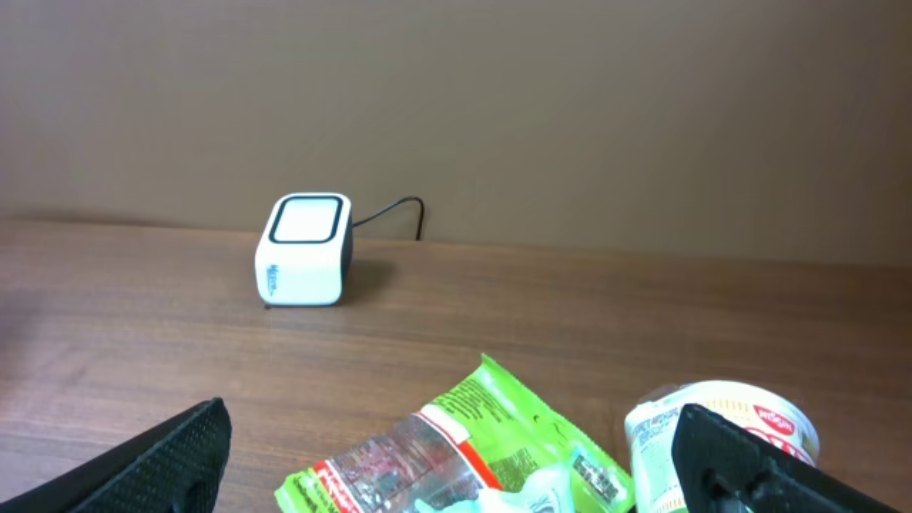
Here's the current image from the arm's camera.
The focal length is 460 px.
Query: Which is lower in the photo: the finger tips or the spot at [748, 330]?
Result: The finger tips are lower in the photo.
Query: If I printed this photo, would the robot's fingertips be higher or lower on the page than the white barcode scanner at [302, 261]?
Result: In the photo, the robot's fingertips appear lower than the white barcode scanner at [302, 261].
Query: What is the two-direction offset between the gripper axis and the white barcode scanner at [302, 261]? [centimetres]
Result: It's 15.5 centimetres left and 13.2 centimetres down in the gripper's frame.
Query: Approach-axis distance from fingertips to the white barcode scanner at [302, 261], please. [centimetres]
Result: 35.6 centimetres from the fingertips.
